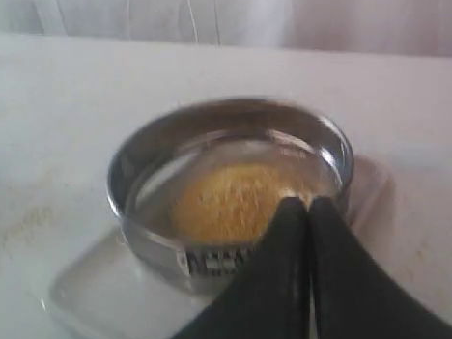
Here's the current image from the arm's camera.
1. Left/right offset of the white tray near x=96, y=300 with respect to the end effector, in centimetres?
Left 14.8 centimetres.
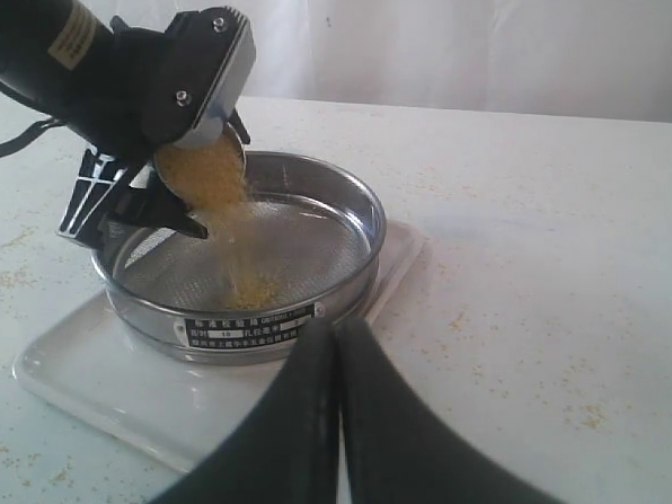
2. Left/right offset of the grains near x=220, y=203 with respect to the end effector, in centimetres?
Left 6.7 centimetres.
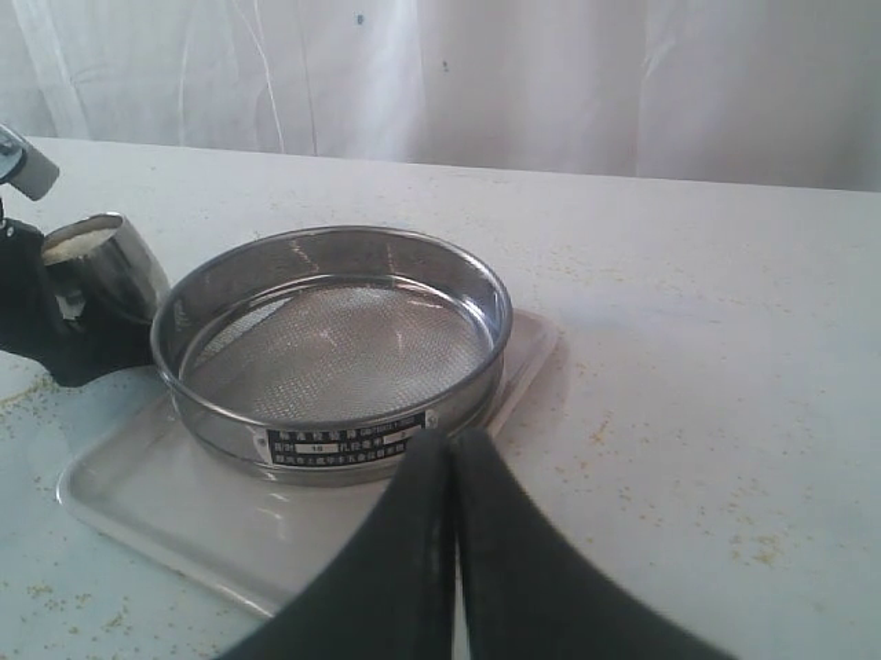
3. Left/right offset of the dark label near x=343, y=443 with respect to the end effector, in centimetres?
Left 4.4 centimetres.
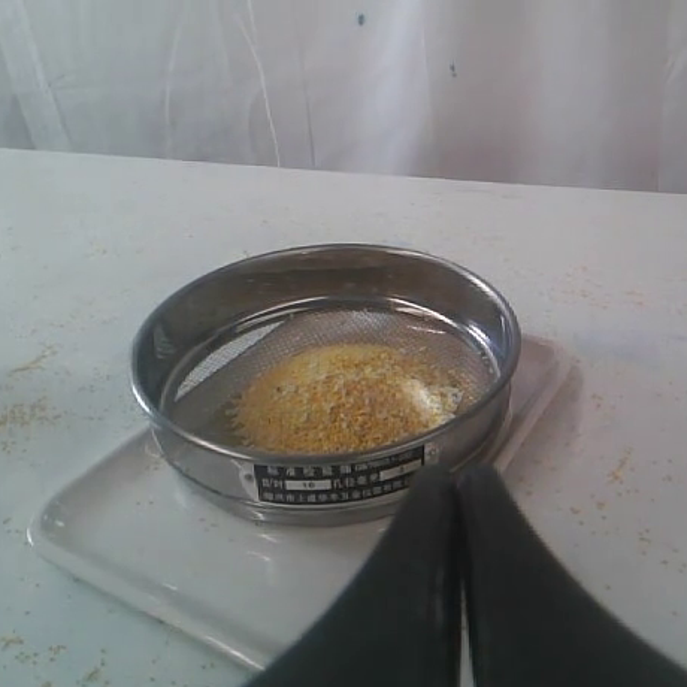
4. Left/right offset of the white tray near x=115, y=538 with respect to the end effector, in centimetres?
Left 15.6 centimetres.
